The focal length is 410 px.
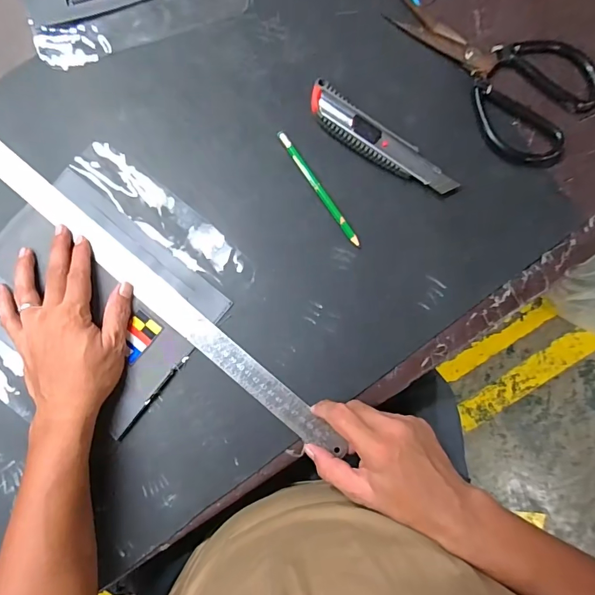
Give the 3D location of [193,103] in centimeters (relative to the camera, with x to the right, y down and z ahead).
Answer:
(-11.1, -19.6, 44.4)

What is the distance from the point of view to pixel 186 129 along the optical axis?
17.28 inches

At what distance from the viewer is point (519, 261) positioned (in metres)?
0.446

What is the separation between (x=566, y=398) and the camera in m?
1.231

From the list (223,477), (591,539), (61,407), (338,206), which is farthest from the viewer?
(591,539)

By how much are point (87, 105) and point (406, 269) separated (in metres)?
0.366

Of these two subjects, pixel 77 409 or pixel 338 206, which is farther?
pixel 338 206

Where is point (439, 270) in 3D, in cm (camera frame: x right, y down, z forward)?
(13.8, -2.3, 43.4)

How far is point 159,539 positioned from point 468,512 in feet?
0.928

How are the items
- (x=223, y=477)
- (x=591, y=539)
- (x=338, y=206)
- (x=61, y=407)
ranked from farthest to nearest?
(x=591, y=539)
(x=338, y=206)
(x=223, y=477)
(x=61, y=407)

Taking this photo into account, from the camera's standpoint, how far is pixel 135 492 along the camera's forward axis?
0.372 m

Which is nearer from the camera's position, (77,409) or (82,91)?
(77,409)

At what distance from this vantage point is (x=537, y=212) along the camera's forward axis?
18.01 inches

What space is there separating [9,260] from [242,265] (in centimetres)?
23.2

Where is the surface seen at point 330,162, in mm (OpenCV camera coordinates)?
(29, -132, 442)

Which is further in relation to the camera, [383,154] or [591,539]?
[591,539]

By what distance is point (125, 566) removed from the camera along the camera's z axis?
359 mm

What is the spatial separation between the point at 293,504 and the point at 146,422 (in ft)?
0.536

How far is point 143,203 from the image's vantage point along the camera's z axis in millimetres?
422

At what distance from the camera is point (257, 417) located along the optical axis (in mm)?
392

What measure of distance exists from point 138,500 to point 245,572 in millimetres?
135

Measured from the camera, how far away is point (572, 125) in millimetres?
478

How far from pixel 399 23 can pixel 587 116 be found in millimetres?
215
